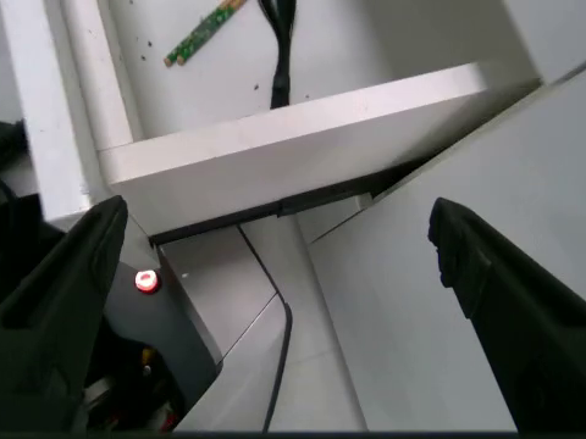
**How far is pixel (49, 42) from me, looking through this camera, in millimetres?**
Pixel (49, 42) sits 151 millimetres from the camera.

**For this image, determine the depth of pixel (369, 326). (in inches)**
In camera coordinates, pixel (369, 326) has a depth of 17.5 inches.

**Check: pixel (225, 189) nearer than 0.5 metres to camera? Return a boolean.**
True

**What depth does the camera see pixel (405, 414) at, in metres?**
The distance between the lens and pixel (405, 414) is 0.409 metres.

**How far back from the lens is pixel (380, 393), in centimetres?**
From the lens, pixel (380, 393) is about 46.2 centimetres away.

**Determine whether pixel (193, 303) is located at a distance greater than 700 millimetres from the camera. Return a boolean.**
False

